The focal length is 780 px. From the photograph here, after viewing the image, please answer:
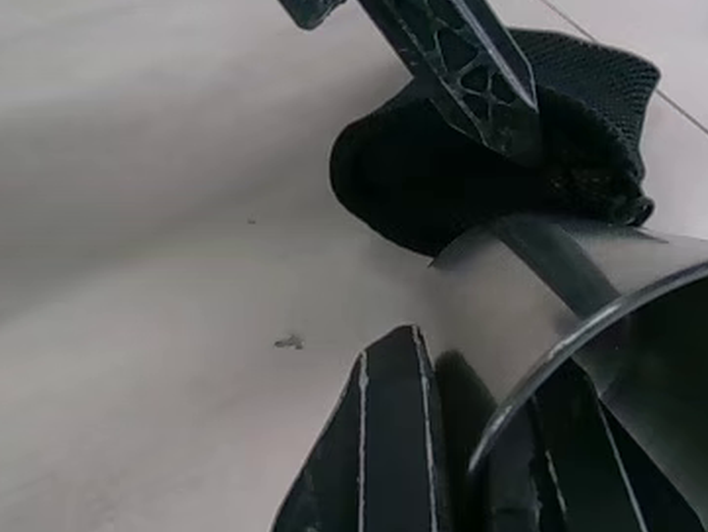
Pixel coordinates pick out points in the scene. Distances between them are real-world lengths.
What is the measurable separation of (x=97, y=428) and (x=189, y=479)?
0.03 m

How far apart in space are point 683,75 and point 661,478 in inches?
13.40

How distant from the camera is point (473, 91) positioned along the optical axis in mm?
220

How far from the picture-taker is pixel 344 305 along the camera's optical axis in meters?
0.24

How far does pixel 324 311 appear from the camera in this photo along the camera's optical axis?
9.38 inches

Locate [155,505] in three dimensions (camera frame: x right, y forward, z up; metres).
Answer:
(-0.051, 0.198, -0.062)

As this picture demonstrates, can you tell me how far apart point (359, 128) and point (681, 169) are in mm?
151

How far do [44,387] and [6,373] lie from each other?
0.01 meters

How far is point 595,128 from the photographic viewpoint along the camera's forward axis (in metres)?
0.23

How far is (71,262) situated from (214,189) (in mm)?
54

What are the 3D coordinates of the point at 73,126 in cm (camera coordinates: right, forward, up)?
(-10.6, 29.0, 5.3)

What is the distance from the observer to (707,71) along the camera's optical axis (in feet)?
1.19

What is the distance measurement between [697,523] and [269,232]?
0.679ft

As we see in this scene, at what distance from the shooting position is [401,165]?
9.87 inches

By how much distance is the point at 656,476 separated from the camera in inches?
2.51

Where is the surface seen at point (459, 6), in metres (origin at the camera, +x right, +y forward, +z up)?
(0.029, 0.210, 0.071)

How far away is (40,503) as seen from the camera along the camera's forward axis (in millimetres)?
196

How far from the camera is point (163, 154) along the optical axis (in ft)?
0.93
